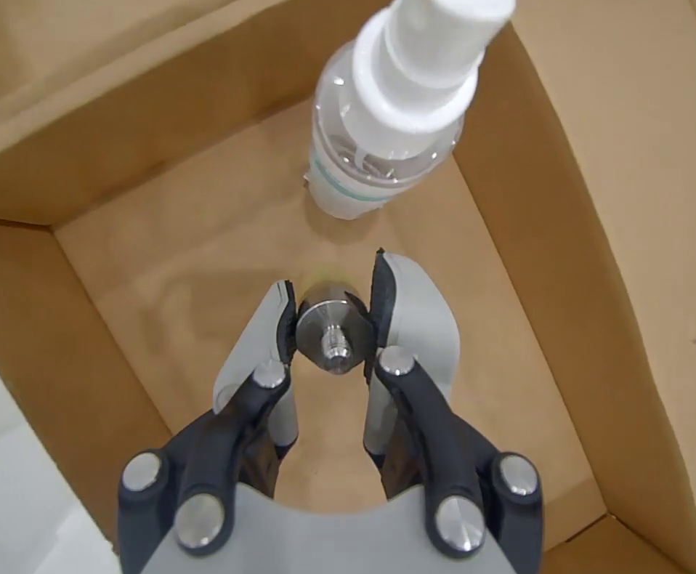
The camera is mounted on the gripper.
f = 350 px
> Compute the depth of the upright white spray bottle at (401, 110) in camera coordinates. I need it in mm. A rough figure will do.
69
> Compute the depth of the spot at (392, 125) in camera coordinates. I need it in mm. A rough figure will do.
71
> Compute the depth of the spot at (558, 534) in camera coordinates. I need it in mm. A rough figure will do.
216
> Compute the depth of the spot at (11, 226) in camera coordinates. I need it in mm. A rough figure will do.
144
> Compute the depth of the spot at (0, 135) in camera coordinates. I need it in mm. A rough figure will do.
105
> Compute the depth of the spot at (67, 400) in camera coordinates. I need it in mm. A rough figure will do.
133
